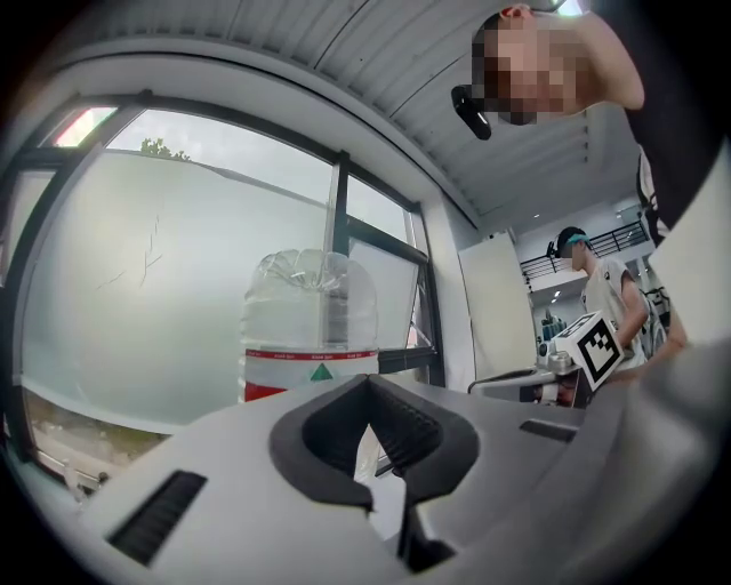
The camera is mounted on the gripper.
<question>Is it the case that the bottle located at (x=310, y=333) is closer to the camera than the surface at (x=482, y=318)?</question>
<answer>yep</answer>
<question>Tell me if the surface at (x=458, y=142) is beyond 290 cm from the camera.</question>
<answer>nope</answer>
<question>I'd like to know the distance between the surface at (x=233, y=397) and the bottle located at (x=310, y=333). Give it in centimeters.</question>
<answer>62.9 cm</answer>
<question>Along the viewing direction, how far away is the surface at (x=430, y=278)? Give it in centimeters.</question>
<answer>141.8 cm</answer>
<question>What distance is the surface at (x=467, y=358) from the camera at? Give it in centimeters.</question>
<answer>107.5 cm</answer>
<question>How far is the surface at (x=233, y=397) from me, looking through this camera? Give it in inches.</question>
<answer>19.3 in</answer>
